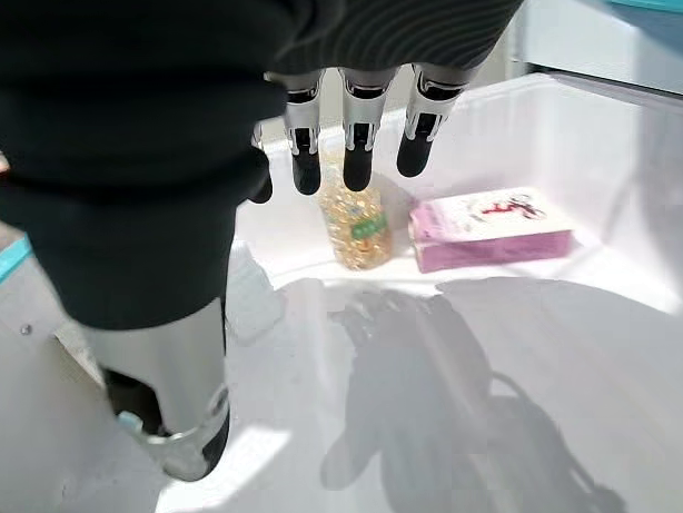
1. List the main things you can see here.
Robot fingers, a clear-and-gold container, a purple and white box, a white bin
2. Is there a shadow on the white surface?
Yes, a large shadow falls across the white surface.
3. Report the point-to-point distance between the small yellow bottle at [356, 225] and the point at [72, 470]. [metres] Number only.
0.234
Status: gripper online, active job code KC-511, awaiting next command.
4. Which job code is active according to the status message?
The active job code is KC-511.
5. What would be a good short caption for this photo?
Robot hand reaching into a white bin
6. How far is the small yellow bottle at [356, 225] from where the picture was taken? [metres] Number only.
0.272
